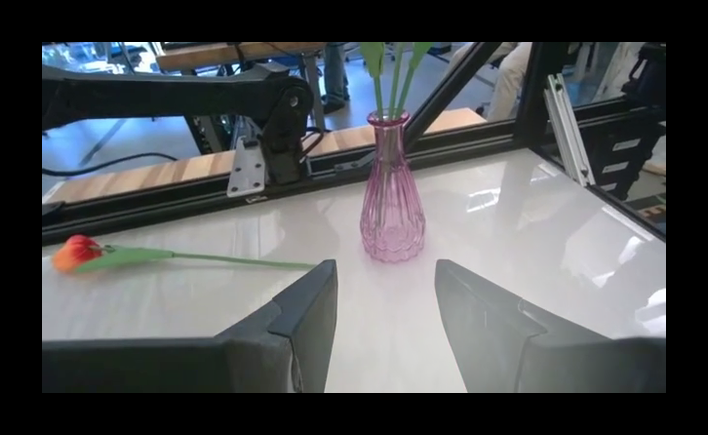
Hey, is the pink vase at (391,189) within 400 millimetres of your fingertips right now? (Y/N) Y
